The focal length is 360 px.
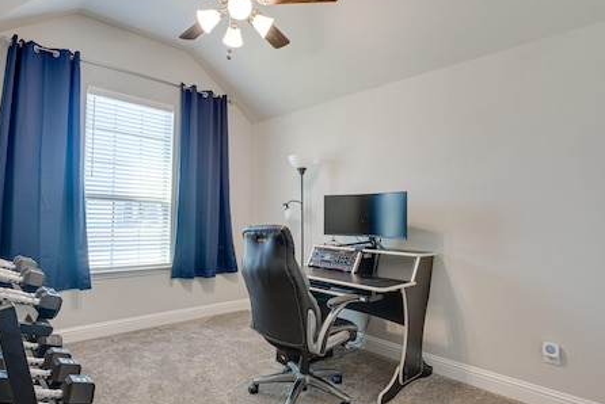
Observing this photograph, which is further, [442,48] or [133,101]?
[133,101]

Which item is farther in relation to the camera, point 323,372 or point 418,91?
point 418,91

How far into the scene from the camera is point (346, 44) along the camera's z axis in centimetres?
314

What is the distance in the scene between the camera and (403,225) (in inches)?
114

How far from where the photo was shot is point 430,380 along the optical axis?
9.00 ft

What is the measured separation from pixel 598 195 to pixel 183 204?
3.51 metres

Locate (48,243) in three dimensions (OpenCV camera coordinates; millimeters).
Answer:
(-2190, 357, 2995)

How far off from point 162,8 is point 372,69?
1978 millimetres

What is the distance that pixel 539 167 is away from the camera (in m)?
2.47

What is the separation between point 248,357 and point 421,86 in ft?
8.78

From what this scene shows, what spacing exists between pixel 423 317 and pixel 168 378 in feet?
6.40

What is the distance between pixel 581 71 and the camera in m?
2.35

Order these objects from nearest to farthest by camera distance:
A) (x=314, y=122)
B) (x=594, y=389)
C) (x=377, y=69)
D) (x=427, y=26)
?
(x=594, y=389), (x=427, y=26), (x=377, y=69), (x=314, y=122)

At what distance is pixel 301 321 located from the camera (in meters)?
2.08

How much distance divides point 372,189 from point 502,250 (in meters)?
1.17

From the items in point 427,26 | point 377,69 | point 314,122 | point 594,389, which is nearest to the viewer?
point 594,389

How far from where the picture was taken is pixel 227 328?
376 centimetres

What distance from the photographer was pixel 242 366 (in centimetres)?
283

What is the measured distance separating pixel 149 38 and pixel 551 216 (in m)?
3.94

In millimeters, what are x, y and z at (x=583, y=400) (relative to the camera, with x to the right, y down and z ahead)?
(1661, 1181, 2247)

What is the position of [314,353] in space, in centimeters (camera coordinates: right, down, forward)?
(6, 89, 214)

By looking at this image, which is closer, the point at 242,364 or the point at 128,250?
the point at 242,364

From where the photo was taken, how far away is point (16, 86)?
2.92m
